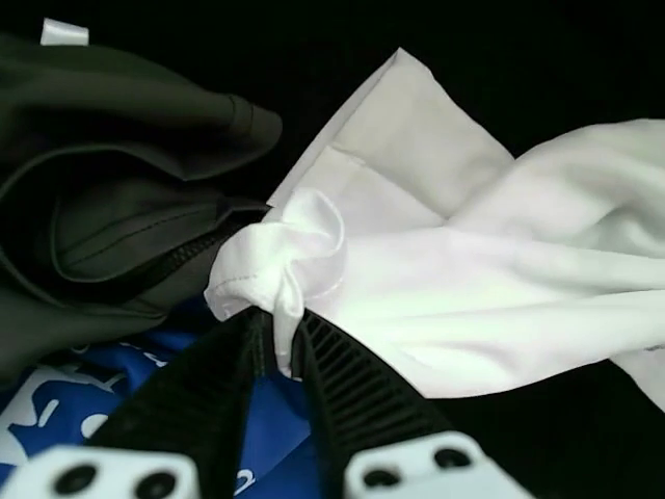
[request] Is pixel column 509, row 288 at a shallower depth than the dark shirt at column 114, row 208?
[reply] no
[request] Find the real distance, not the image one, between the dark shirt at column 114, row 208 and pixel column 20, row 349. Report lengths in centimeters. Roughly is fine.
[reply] 5 centimeters or so.
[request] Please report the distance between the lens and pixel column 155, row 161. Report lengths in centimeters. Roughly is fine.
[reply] Roughly 16 centimeters from the viewpoint.
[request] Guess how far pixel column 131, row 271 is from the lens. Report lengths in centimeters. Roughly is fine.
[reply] Around 16 centimeters.
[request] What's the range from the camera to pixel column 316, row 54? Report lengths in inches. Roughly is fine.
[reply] The depth is 8 inches.
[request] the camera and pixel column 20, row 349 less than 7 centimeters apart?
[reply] no
